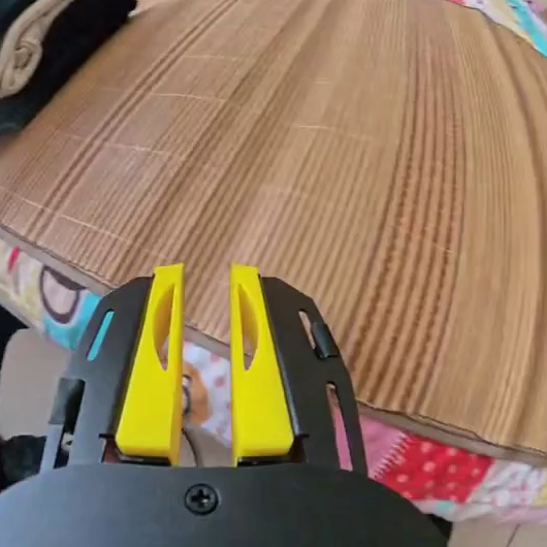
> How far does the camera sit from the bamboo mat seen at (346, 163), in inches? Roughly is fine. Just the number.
10
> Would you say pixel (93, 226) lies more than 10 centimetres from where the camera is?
Yes.
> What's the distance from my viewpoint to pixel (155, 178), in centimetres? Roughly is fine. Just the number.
24
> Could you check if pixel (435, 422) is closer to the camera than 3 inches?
No.
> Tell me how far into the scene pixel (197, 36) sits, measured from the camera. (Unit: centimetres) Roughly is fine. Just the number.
32
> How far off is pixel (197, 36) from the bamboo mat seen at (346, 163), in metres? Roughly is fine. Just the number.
0.29
